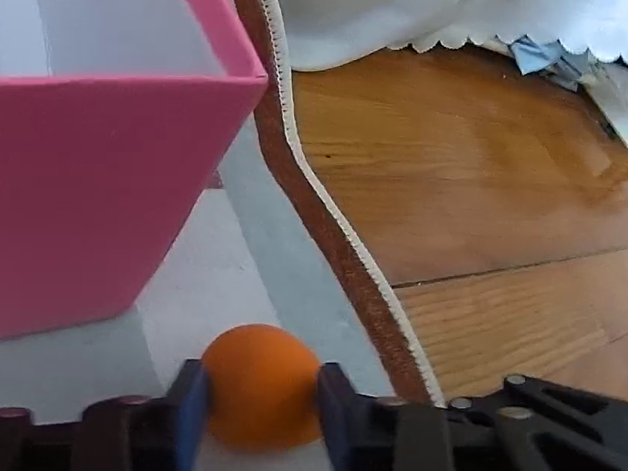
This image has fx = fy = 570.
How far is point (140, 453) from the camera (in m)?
0.097
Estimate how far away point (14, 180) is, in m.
0.102
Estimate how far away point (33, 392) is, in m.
0.160
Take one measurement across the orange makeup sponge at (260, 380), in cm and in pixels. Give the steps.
Physical size ~ 3.6 cm
Opposite edges: (260, 324), (261, 449)
Size in the image = sqrt((261 - 260)**2 + (449 - 324)**2) = 125 px
